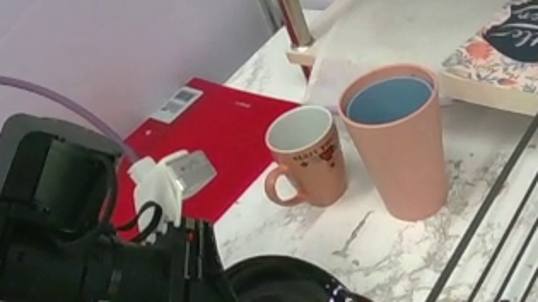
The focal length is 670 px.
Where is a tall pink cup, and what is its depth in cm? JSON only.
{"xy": [390, 110], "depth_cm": 59.6}
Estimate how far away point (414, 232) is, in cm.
62.5
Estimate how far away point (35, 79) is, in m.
0.784
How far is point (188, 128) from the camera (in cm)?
86.5
